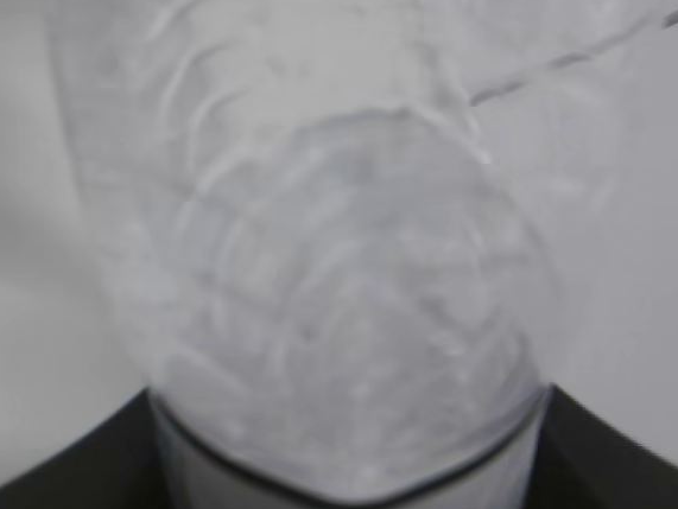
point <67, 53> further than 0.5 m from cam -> No.
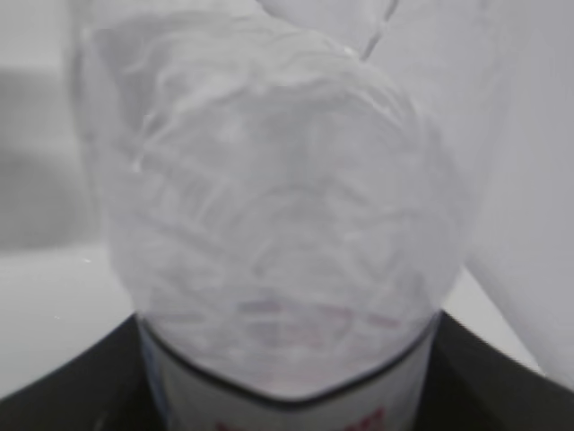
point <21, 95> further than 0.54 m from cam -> No.
